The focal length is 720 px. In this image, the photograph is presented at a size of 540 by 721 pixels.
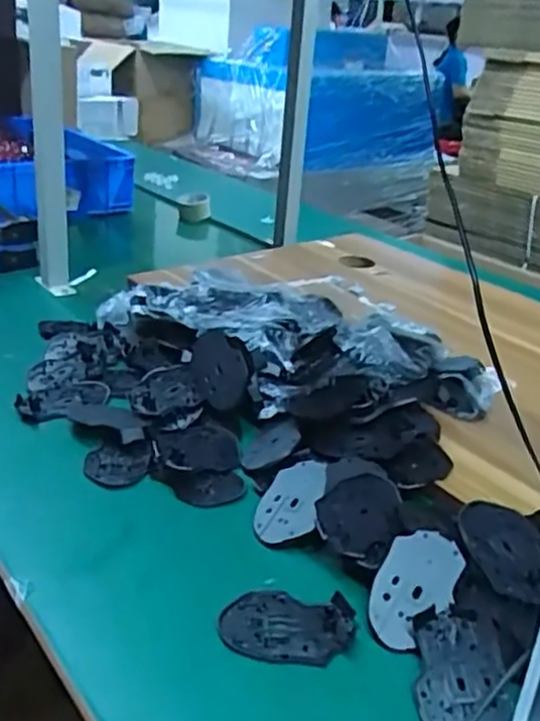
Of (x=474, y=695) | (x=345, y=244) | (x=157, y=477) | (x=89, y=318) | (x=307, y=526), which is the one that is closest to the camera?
(x=474, y=695)

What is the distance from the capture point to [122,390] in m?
0.990

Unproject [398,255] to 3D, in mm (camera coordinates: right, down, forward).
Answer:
(301, -246, 1668)

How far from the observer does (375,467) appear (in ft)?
2.582

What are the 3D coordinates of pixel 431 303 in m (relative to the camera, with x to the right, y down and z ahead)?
(0.329, -0.117, 1.456)

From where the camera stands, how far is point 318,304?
43.31 inches

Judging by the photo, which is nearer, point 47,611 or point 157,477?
point 47,611

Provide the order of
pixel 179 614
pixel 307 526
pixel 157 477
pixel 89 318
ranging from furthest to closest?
pixel 89 318 > pixel 157 477 > pixel 307 526 > pixel 179 614

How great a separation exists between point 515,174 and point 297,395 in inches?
56.14

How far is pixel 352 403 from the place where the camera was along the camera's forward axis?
0.875 m

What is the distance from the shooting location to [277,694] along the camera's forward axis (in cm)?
58.8

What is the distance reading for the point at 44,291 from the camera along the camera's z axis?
4.315 feet

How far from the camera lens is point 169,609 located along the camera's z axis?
25.68 inches

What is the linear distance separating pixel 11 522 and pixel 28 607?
115mm

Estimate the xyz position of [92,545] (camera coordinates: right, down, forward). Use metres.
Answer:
(-0.177, 0.182, 0.725)

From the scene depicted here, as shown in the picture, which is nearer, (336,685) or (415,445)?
(336,685)

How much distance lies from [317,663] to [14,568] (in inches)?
11.79

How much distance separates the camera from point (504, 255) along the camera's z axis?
6.932 ft

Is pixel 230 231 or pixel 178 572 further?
pixel 230 231

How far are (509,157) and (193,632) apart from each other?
71.82 inches

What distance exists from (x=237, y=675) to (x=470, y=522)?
0.287 metres

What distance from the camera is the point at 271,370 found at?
0.918 m

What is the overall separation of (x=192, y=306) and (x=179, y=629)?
0.531 metres
